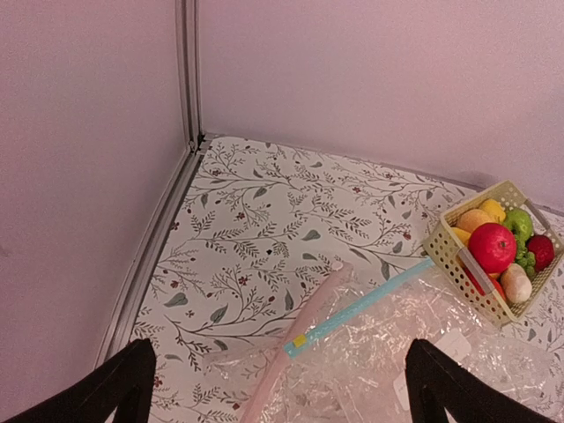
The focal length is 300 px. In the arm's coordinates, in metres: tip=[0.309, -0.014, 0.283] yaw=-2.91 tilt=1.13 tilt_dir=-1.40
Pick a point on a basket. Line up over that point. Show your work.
Basket: at (443, 246)
Spot straight below the gripper: (253, 395)
Error right in the image ≈ 0.291 m
Error up in the image ≈ 0.205 m
Image right, in the arm's axes = (cos(yaw), sin(yaw)) = (cos(-2.91), sin(-2.91)) = (-0.973, -0.230)
Image up, in the arm's axes = (-sin(yaw), cos(yaw)) = (0.230, -0.973)
Move = error right × image right + error up × image up = 0.291 × (-0.973, -0.230) + 0.205 × (0.230, -0.973) = (-0.236, -0.266) m
Goal = tip + move = (0.309, -0.014) + (-0.236, -0.266) = (0.073, -0.280) m
Distance to move = √((-0.236)² + (-0.266)²) = 0.356 m
Lined up before moving (within 0.02 m)? 0.356 ≥ 0.02, so no
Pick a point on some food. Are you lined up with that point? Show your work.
Food: at (492, 246)
Spot straight below the gripper: (253, 395)
Error right in the image ≈ 0.319 m
Error up in the image ≈ 0.160 m
Image right, in the arm's axes = (cos(yaw), sin(yaw)) = (cos(-2.91), sin(-2.91)) = (-0.973, -0.230)
Image up, in the arm's axes = (-sin(yaw), cos(yaw)) = (0.230, -0.973)
Move = error right × image right + error up × image up = 0.319 × (-0.973, -0.230) + 0.160 × (0.230, -0.973) = (-0.274, -0.229) m
Goal = tip + move = (0.309, -0.014) + (-0.274, -0.229) = (0.035, -0.243) m
Distance to move = √((-0.274)² + (-0.229)²) = 0.357 m
Lined up (within 0.02 m)? 0.357 ≥ 0.02, so no
